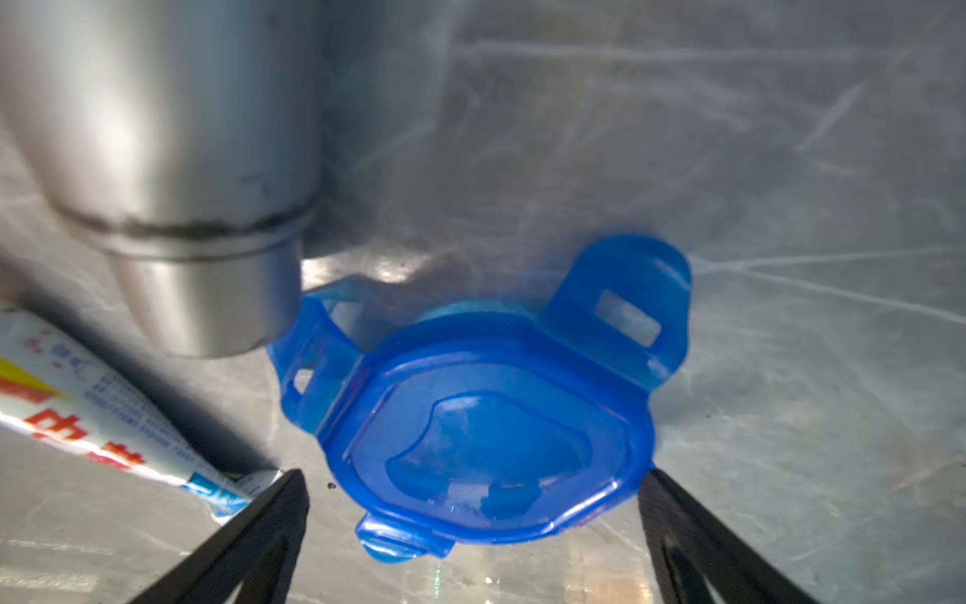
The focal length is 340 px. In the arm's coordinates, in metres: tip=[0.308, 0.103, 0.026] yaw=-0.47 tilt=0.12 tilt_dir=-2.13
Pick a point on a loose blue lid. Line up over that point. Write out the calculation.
Loose blue lid: at (487, 445)
Spot straight below the gripper: (474, 473)
Gap right in the picture ≈ 0.003 m
Gap up in the picture ≈ 0.012 m
Picture right, in the arm's axes = (cos(yaw), sin(yaw)) = (cos(-0.47), sin(-0.47)) = (0.892, -0.453)
Picture up, in the arm's axes = (-sin(yaw), cos(yaw)) = (0.453, 0.892)
Move = gap right × picture right + gap up × picture up = 0.003 × (0.892, -0.453) + 0.012 × (0.453, 0.892) = (0.008, 0.009) m
Target = tip + move = (0.308, 0.103) + (0.008, 0.009) = (0.316, 0.112) m
Length of the move = √(0.008² + 0.009²) = 0.012 m
Lined up to begin with (within 0.02 m)? 0.012 < 0.02, so yes
